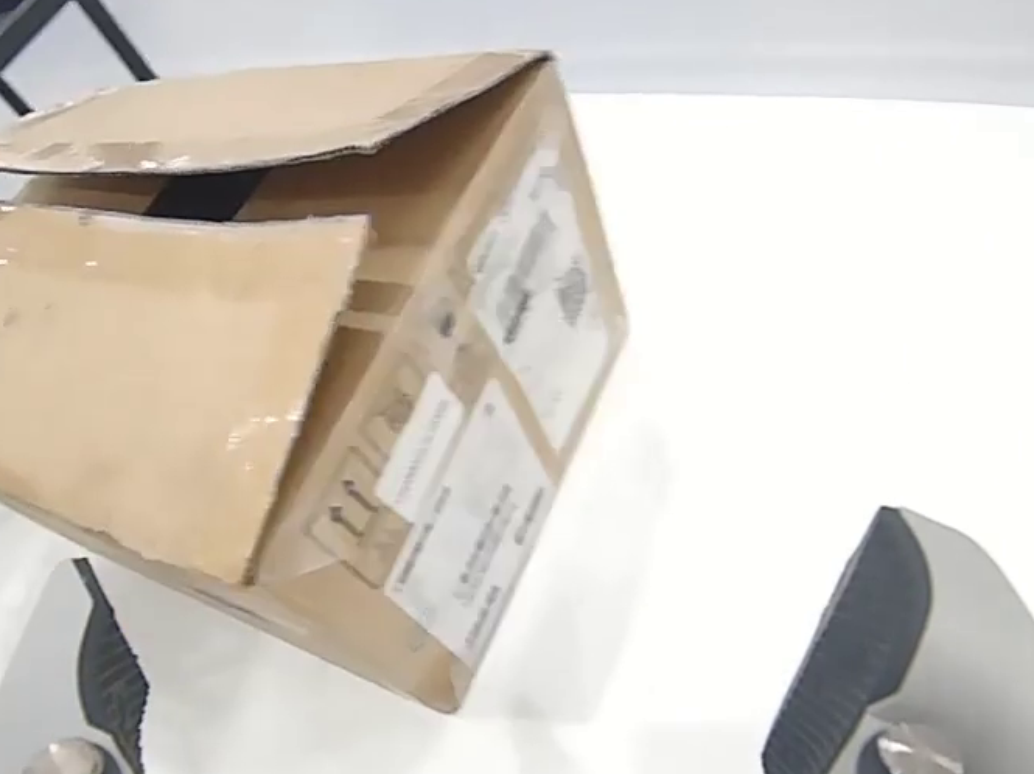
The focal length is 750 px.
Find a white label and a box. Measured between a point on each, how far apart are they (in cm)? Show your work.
White label: at (475, 532), depth ≈ 33.2 cm
Box: at (288, 338), depth ≈ 23.6 cm
Difference in the image plane ≈ 8.6 cm
Depth difference = 33.2 - 23.6 = 9.6 cm
Straight-line distance = sqrt(difference in the image plane^2 + depth difference^2) = sqrt(8.6^2 + 9.6^2) = 12.9 cm
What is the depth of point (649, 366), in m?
0.41
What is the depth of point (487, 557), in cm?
34.7
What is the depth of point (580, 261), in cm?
35.3
